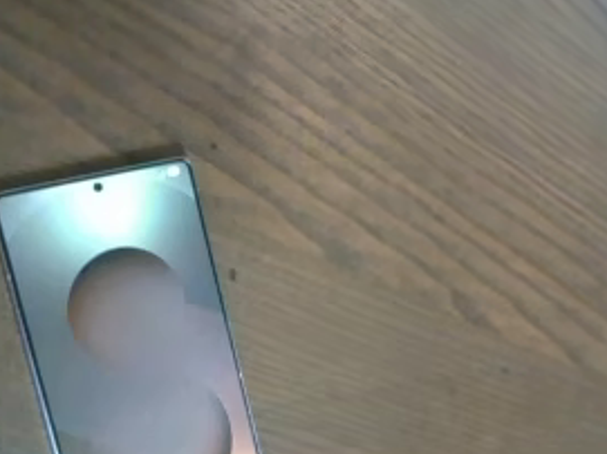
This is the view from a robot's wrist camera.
The surface at (471, 25) appears at a camera distance of 15.5 in.
The distance from the camera to the surface at (86, 414) is 10.0 in.
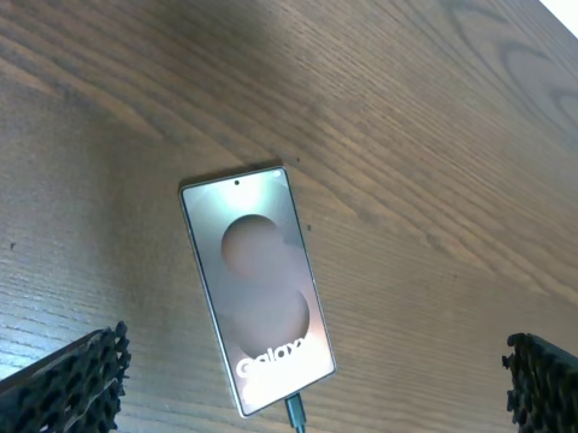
The surface at (45, 347) appears at a camera distance of 9.1 in.
The distance from the camera to the surface at (166, 322) is 10.2 in.
